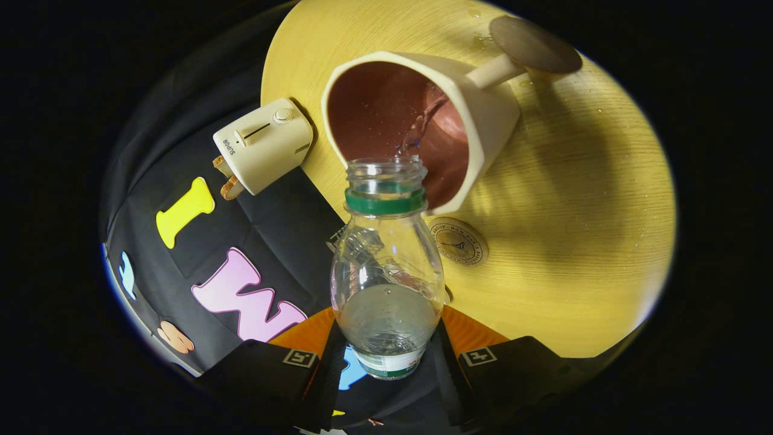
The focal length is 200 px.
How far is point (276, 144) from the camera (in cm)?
25.2
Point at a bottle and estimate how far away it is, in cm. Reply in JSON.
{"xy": [386, 283], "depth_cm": 7.6}
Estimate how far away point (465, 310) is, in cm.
48.1
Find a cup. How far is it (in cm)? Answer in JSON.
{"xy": [423, 126], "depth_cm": 13.6}
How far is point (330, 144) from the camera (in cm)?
31.0
